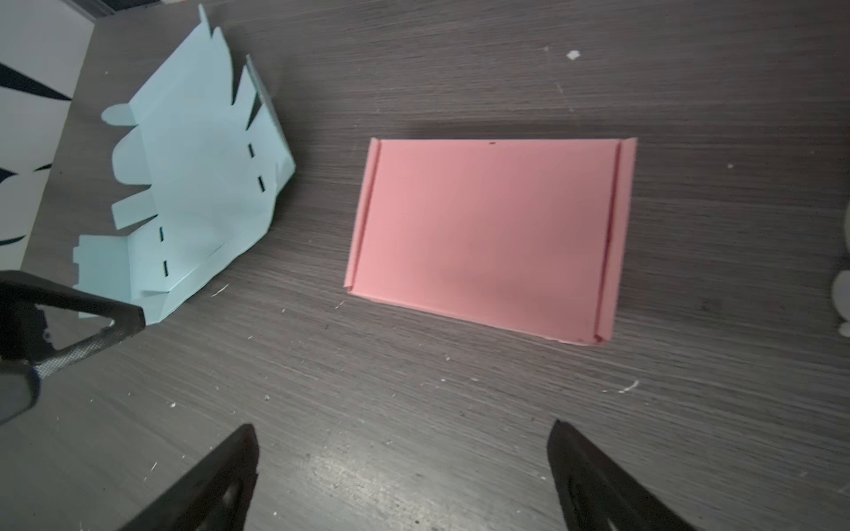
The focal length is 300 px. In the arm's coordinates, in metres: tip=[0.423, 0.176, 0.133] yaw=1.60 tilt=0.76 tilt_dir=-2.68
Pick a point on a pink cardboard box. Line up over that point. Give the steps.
Pink cardboard box: pixel (491, 224)
Where the gripper would land: (475, 385)
Error right in the picture ~ 0.021 m
Error up in the picture ~ 0.090 m
Picture right, in the arm's axes = (cos(yaw), sin(yaw)) = (cos(1.60), sin(1.60)) = (-0.029, 1.000)
Picture up, in the arm's axes = (-sin(yaw), cos(yaw)) = (-1.000, -0.029)
Move = error right * picture right + error up * picture up = 0.021 * (-0.029, 1.000) + 0.090 * (-1.000, -0.029) = (-0.091, 0.018) m
New position = tip + move = (0.423, 0.176) + (-0.091, 0.018) = (0.332, 0.194) m
Distance to move = sqrt((-0.091)**2 + 0.018**2) = 0.093 m
Lined up before the move (within 0.02 m)? 0.093 >= 0.02, so no
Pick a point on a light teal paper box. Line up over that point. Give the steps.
Light teal paper box: pixel (214, 161)
Where the gripper would land: (475, 385)
Error right in the picture ~ -0.290 m
Error up in the picture ~ 0.215 m
Picture right, in the arm's axes = (cos(yaw), sin(yaw)) = (cos(1.60), sin(1.60)) = (-0.029, 1.000)
Picture up, in the arm's axes = (-sin(yaw), cos(yaw)) = (-1.000, -0.029)
Move = error right * picture right + error up * picture up = -0.290 * (-0.029, 1.000) + 0.215 * (-1.000, -0.029) = (-0.207, -0.296) m
New position = tip + move = (0.423, 0.176) + (-0.207, -0.296) = (0.216, -0.120) m
Distance to move = sqrt((-0.207)**2 + (-0.296)**2) = 0.361 m
Lined up before the move (within 0.02 m)? 0.361 >= 0.02, so no
